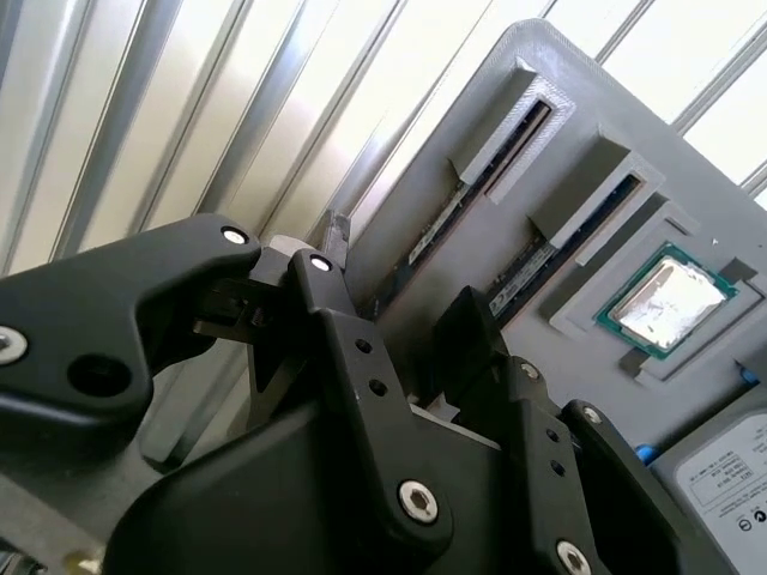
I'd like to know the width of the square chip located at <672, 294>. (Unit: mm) I'd estimate 36 millimeters.
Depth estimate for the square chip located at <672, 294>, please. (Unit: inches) The camera is 6.6 inches from the square chip located at <672, 294>.
